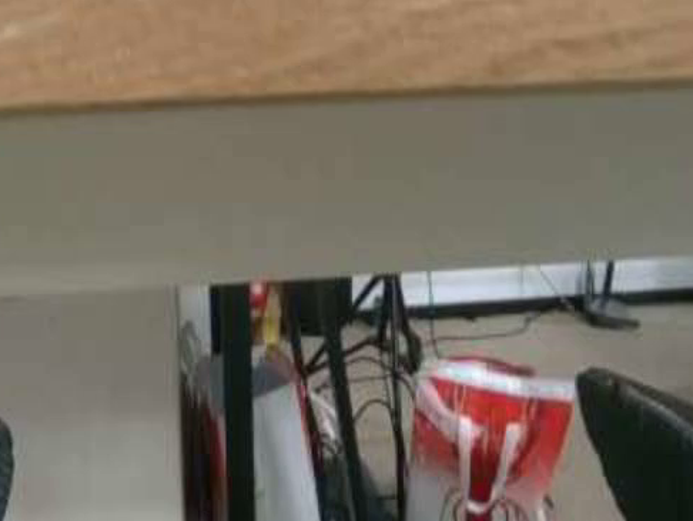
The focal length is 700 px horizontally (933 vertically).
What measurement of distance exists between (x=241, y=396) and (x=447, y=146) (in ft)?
2.65

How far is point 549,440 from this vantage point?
136.0cm

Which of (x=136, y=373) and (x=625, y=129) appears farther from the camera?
(x=136, y=373)

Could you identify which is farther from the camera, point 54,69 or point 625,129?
point 625,129

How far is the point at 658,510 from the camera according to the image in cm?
10.6

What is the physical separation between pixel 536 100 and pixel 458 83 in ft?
0.10

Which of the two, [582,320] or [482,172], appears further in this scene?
[582,320]

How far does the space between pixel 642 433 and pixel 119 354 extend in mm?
752

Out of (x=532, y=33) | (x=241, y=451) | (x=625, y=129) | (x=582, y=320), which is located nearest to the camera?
(x=532, y=33)

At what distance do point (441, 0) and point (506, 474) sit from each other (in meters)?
1.30

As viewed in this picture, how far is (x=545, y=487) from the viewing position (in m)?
1.37

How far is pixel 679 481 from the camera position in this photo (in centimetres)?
10.1

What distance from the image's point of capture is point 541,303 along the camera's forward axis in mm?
3263

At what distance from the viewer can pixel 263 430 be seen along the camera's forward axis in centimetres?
108.4

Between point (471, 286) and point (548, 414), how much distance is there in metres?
1.77

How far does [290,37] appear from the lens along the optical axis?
14.3 centimetres

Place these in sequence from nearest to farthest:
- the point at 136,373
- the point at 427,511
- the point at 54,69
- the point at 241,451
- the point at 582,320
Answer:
the point at 54,69
the point at 136,373
the point at 241,451
the point at 427,511
the point at 582,320

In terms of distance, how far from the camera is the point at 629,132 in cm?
19.8

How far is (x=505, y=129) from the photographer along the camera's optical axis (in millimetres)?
187

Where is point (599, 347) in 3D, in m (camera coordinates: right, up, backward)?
(0.938, -0.257, -2.772)

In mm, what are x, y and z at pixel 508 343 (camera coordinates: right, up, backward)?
(617, -250, -2800)

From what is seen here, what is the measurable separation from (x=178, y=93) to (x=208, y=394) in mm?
1040

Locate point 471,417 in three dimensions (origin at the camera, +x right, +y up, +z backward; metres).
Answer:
(0.240, -0.232, -1.387)
